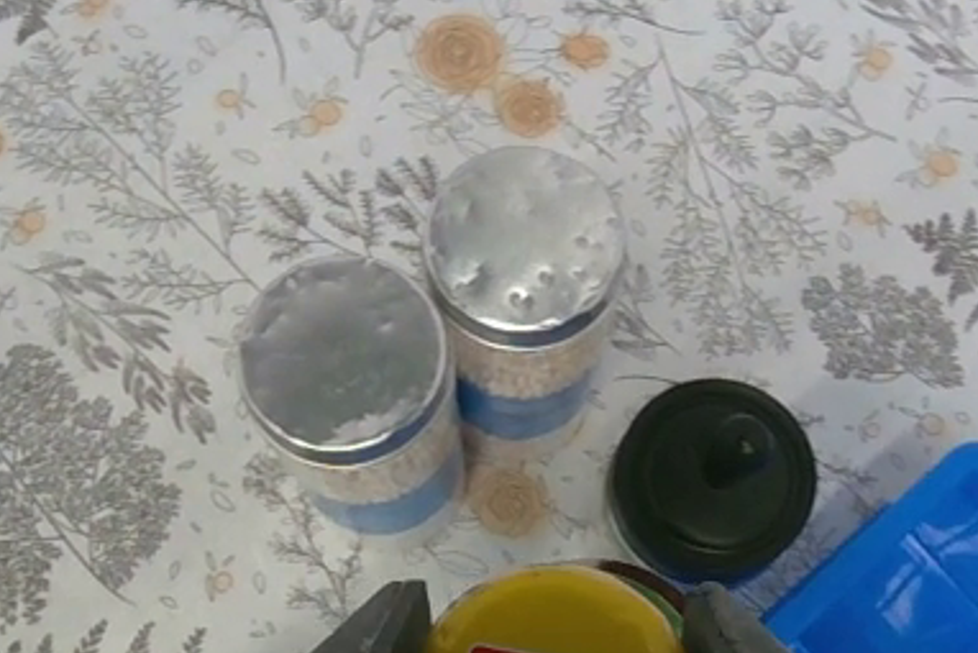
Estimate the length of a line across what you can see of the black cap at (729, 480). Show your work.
Physical span ~ 6.2 cm
Opposite edges: (610, 480), (815, 480)
Span in pixels = 815 - 610 = 205 px
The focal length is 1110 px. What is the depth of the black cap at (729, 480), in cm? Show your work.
Distance = focal length * physical span / span in pixels = 1110 * 6.2 / 205 = 33.6 cm
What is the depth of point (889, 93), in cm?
49.9
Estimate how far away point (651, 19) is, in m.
0.50
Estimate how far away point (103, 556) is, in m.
0.43
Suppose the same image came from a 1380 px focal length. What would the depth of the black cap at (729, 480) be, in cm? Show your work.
Distance = focal length * physical span / span in pixels = 1380 * 6.2 / 205 = 41.7 cm
